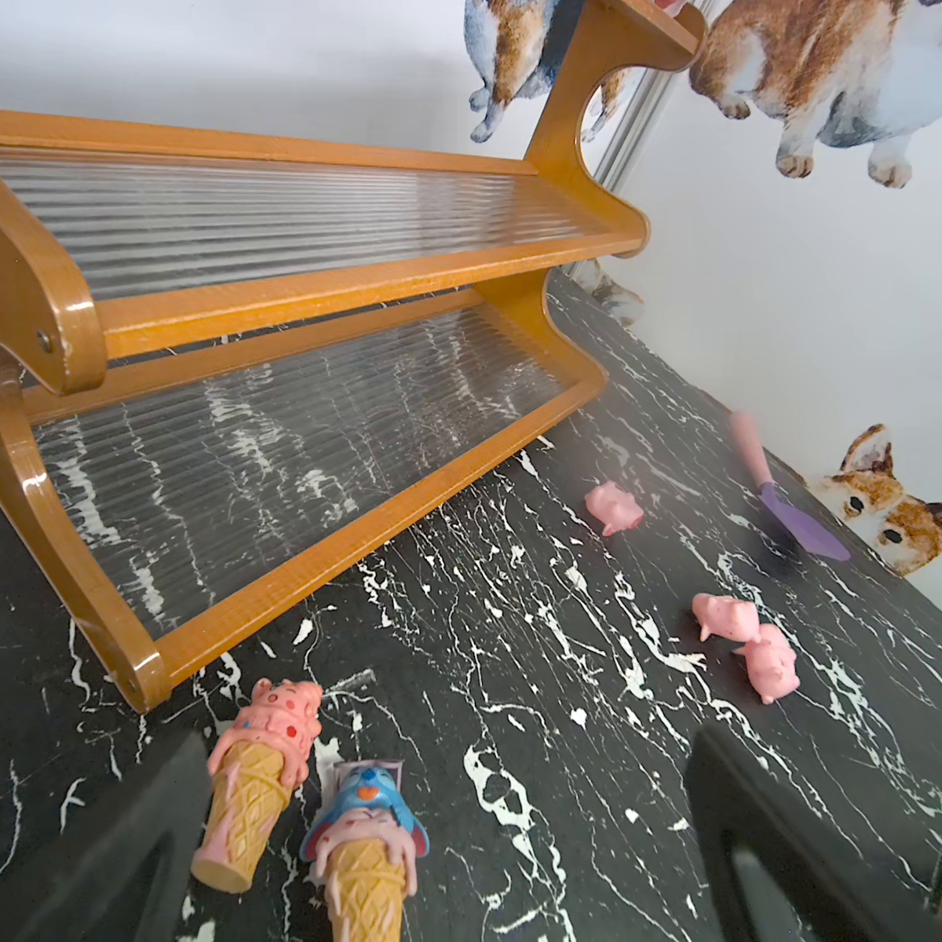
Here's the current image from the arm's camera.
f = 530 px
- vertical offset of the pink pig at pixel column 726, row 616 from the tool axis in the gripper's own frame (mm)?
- The up/down move of the end effector in its own frame that lines it up with the pink pig at pixel column 726, row 616 is 181 mm down.
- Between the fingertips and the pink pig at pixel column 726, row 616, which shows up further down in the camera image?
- The fingertips are further down in the camera image.
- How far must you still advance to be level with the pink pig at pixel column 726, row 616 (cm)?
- Counting only the direction the gripper points, the pink pig at pixel column 726, row 616 is ahead of the jaw tips by 23.3 cm.
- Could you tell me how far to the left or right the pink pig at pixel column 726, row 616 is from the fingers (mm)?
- Centering the tool tip on the pink pig at pixel column 726, row 616 calls for a sideways translation of 202 mm to the right.
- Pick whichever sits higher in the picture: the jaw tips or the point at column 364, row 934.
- The jaw tips are higher in the picture.
